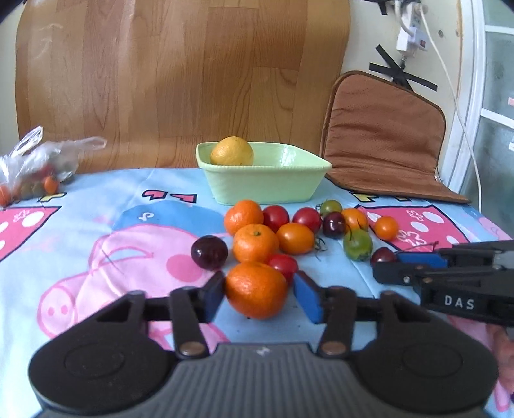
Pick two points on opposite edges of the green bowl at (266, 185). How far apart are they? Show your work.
Real size ≈ 14.9 cm
Opposite edges: (204, 174), (326, 173)
Apparent size = √((326 − 204)² + (174 − 173)²) = 122 px
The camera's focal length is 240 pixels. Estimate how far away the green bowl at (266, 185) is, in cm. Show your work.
Depth = focal length × real size / apparent size = 240 × 14.9 / 122 = 29.3 cm
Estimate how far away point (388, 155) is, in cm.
49.1
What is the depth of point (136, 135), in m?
0.408
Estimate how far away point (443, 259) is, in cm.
16.0
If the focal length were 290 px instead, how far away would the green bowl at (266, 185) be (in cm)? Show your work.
Depth = focal length × real size / apparent size = 290 × 14.9 / 122 = 35.4 cm
